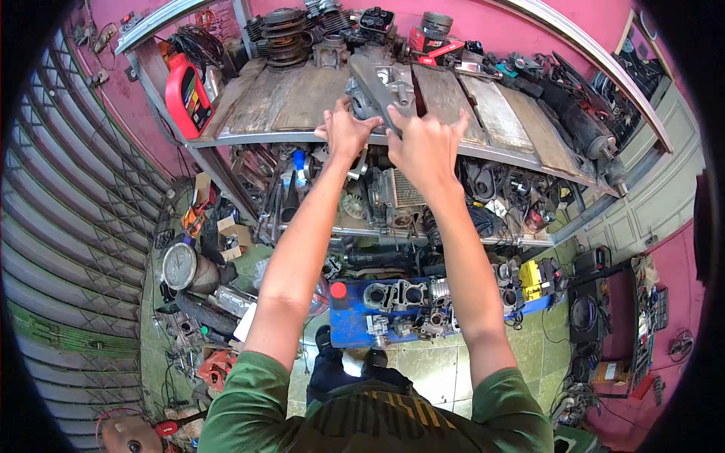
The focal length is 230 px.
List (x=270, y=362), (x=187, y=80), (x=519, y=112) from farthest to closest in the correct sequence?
1. (x=519, y=112)
2. (x=187, y=80)
3. (x=270, y=362)

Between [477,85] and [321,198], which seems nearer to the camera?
[321,198]

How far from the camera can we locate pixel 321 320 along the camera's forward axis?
1.338 meters

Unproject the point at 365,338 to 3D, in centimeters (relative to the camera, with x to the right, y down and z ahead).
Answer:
(3.8, 43.7, 84.9)

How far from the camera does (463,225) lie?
28.3cm

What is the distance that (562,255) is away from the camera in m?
1.467

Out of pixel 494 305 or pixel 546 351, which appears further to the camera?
pixel 546 351

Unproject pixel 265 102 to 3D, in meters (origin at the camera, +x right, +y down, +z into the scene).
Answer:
(-0.248, -0.343, 0.539)

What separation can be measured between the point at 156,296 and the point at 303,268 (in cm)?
176.0

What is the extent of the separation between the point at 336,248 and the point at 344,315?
0.600 m

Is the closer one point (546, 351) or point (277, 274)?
point (277, 274)

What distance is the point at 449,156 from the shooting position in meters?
0.278

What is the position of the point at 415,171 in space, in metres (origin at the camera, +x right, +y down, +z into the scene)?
(0.076, -0.071, 0.286)

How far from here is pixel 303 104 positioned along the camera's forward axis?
0.513 metres

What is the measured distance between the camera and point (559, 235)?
970mm

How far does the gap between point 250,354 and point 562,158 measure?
34.55 inches

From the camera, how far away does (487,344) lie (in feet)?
0.863

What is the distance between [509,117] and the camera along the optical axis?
534mm

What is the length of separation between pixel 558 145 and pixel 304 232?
2.678 ft

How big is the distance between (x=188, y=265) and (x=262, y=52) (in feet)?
3.901

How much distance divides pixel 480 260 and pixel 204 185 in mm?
1863

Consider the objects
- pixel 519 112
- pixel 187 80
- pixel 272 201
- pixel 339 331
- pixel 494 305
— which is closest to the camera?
pixel 494 305

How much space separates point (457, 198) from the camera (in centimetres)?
28.0
